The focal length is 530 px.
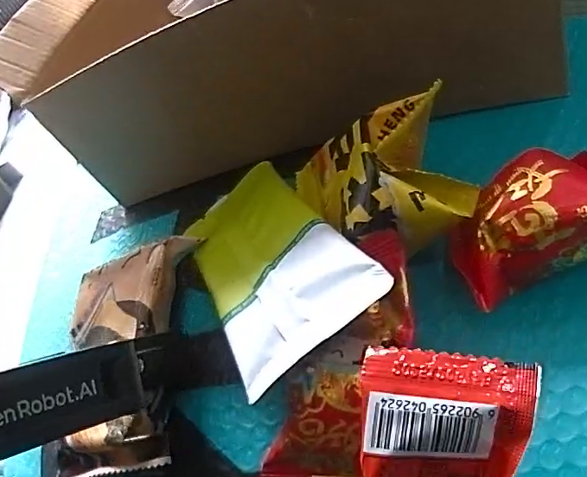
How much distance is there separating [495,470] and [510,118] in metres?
0.155

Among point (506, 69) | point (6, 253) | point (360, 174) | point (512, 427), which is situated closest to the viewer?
point (512, 427)

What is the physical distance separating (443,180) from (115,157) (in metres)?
0.170

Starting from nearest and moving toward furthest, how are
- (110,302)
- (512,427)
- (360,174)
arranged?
(512,427) → (360,174) → (110,302)

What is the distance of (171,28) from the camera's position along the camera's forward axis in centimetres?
18.9

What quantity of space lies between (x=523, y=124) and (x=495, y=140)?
0.014 metres

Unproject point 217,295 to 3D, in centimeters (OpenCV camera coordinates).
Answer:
(-2.7, 1.9, 18.7)

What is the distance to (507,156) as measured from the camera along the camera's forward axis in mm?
193

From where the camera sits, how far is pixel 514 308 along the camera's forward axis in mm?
156

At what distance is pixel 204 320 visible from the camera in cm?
21.5

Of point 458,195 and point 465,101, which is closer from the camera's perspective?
point 458,195

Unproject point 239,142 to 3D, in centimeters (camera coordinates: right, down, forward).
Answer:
(-2.6, -4.5, 24.3)

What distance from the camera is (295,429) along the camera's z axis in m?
0.146

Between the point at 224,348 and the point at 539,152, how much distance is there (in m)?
0.132

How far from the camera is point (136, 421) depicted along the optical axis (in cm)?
17.5

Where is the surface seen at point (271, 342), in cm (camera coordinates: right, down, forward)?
(-0.7, 3.0, 15.2)

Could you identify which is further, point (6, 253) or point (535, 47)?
point (6, 253)

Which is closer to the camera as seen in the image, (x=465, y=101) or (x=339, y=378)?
(x=339, y=378)

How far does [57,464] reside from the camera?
209 mm

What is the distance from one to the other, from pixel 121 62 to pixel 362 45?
9.5 cm

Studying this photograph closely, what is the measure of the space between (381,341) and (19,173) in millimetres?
1586

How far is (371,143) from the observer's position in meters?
0.173

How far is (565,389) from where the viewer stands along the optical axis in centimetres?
13.3
